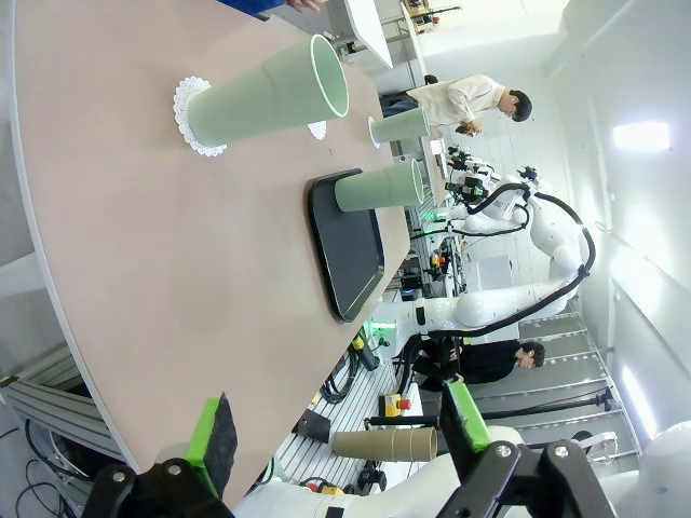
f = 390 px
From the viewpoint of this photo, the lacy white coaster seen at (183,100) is 0.372 m away.
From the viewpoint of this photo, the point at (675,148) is 2.175 m away.
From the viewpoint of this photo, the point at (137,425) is 0.275 m away.
